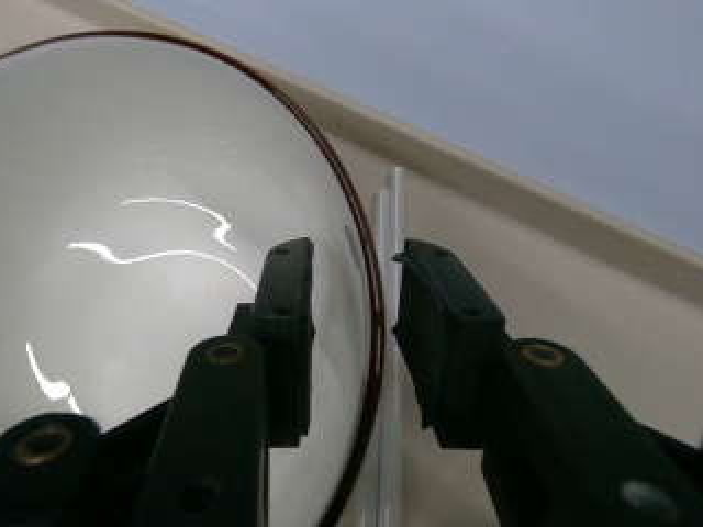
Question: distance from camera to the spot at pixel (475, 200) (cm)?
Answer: 13.6

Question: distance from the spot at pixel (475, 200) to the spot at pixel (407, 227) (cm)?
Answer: 2.0

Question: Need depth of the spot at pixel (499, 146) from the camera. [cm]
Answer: 14.3

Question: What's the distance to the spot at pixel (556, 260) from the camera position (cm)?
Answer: 13.1

